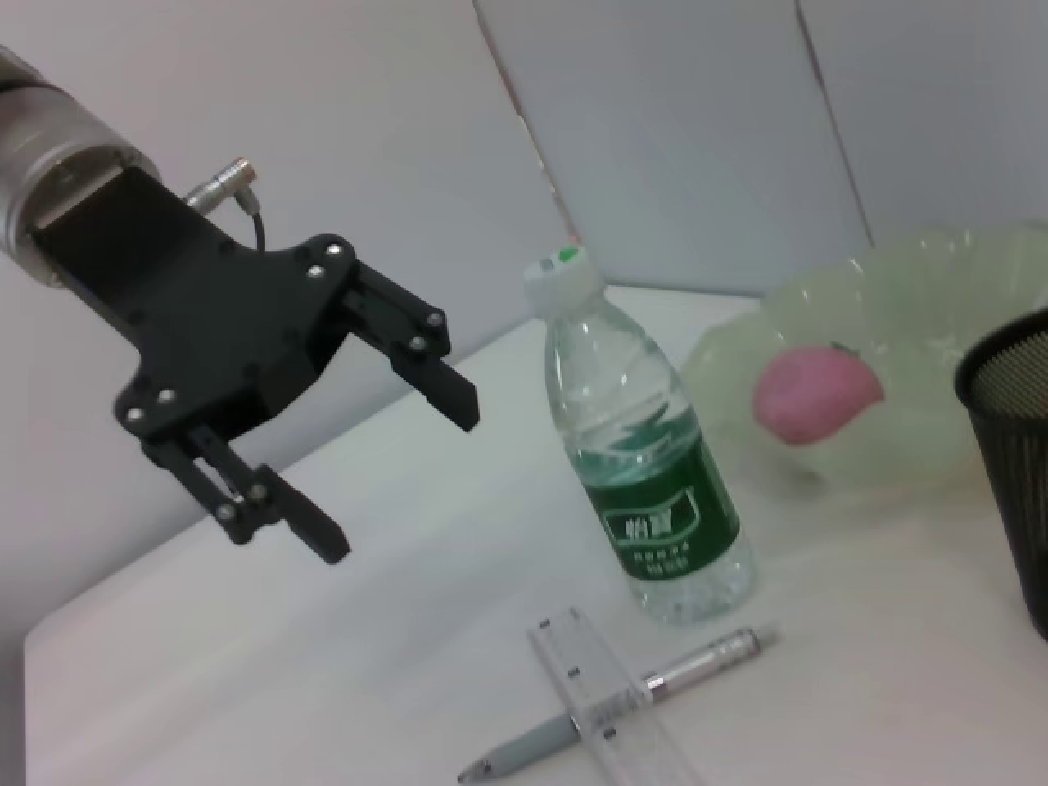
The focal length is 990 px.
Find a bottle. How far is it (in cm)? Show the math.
Position in the image: (645, 469)
Endpoints: (556, 254), (707, 617)
Apparent size = sqrt((707 - 556)^2 + (617 - 254)^2) = 393 px
Actual size: about 17.9 cm
Distance from the camera = focal length * actual size / apparent size = 990 * 17.9 / 393 = 45.1 cm
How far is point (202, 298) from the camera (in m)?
0.361
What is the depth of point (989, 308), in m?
0.554
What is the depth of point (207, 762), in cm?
52.6
